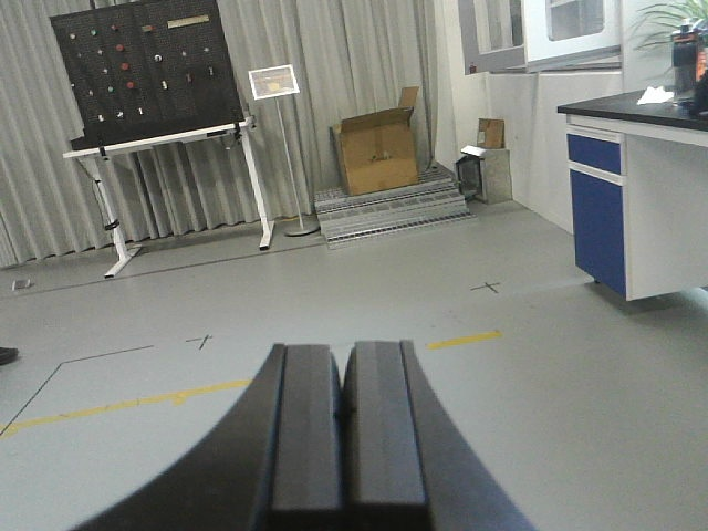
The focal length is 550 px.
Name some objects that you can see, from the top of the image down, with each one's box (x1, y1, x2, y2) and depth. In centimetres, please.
- gray curtain: [0, 0, 436, 267]; 408.8 cm
- black pegboard: [51, 0, 243, 149]; 333.2 cm
- white sign stand: [249, 64, 320, 237]; 358.6 cm
- white tissue: [637, 86, 674, 105]; 186.5 cm
- cardboard box: [333, 87, 418, 195]; 367.6 cm
- white metal frame stand: [63, 116, 274, 279]; 365.1 cm
- cardboard box: [477, 118, 504, 148]; 370.3 cm
- blue and white cabinet: [568, 126, 627, 296]; 198.5 cm
- gray metal grate: [315, 167, 473, 249]; 355.1 cm

